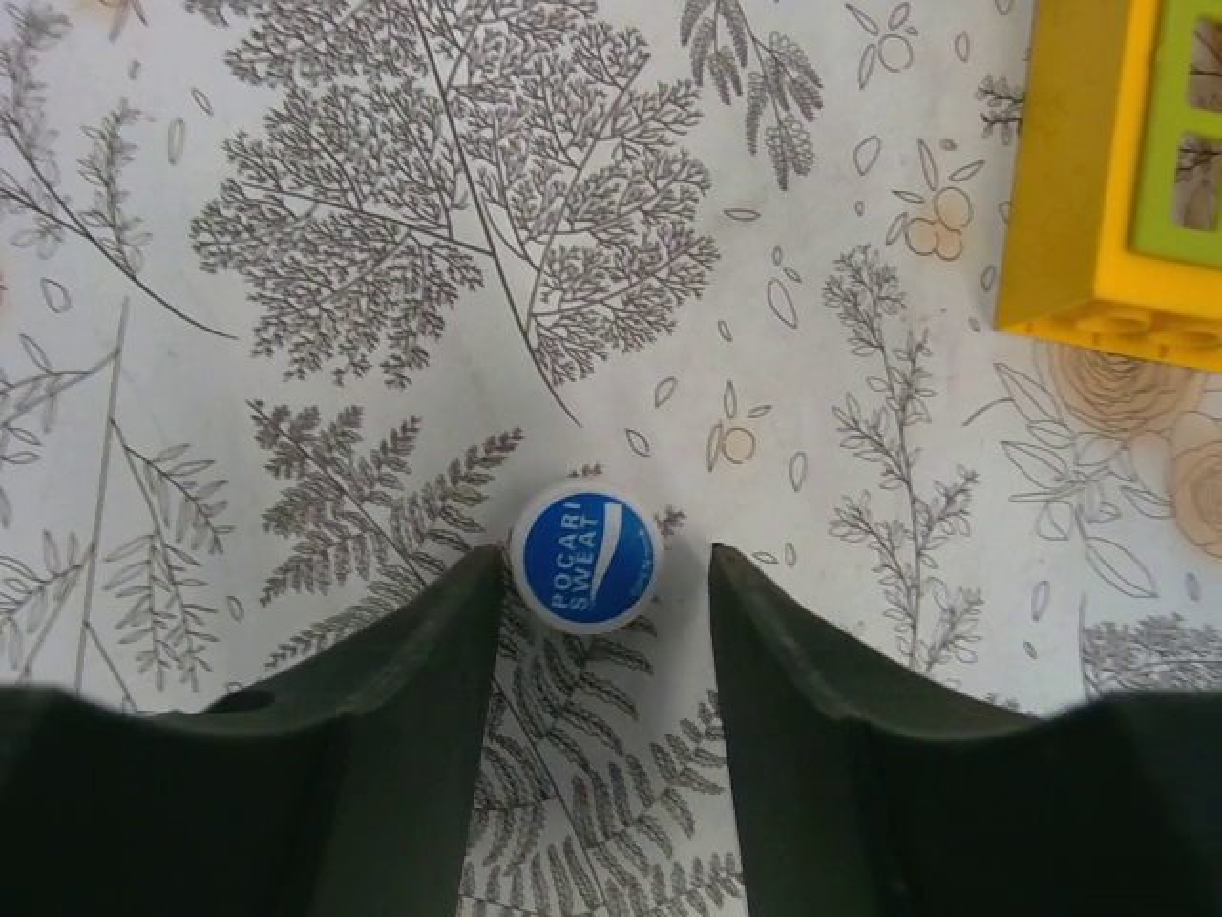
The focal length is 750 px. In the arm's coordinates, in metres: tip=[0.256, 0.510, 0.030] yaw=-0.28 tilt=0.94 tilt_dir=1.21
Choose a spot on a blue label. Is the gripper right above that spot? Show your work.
Blue label: pixel (587, 553)
Where the gripper would land: (604, 563)
Gap right in the image ~ -0.004 m
Gap up in the image ~ 0.003 m
Image right, in the arm's axes = (cos(yaw), sin(yaw)) = (cos(-0.28), sin(-0.28)) = (0.961, -0.276)
Image up, in the arm's axes = (-sin(yaw), cos(yaw)) = (0.276, 0.961)
Move = gap right * image right + gap up * image up = -0.004 * (0.961, -0.276) + 0.003 * (0.276, 0.961) = (-0.003, 0.004) m
Goal = tip + move = (0.256, 0.510) + (-0.003, 0.004) = (0.253, 0.514) m
Length of the move = sqrt((-0.003)**2 + 0.004**2) = 0.005 m
Lined up (within 0.02 m)? 0.005 < 0.02, so yes
